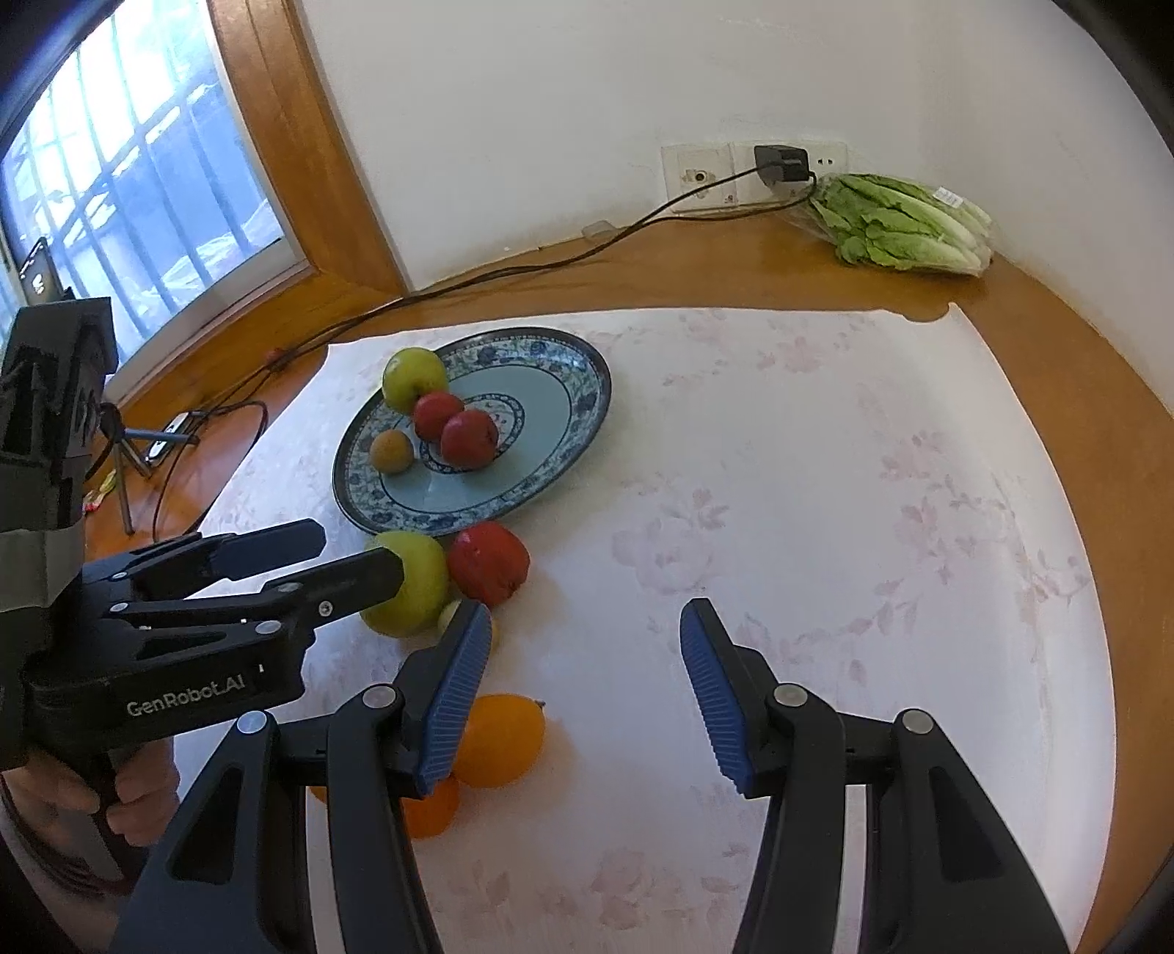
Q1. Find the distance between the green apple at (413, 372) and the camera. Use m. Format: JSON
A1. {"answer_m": 0.254}

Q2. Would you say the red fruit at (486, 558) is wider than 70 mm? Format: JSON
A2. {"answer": false}

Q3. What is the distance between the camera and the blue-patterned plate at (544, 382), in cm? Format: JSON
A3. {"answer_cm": 27.6}

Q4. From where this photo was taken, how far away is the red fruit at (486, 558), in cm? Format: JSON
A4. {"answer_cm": 17.5}

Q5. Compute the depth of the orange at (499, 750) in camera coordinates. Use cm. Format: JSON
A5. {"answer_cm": 12.7}

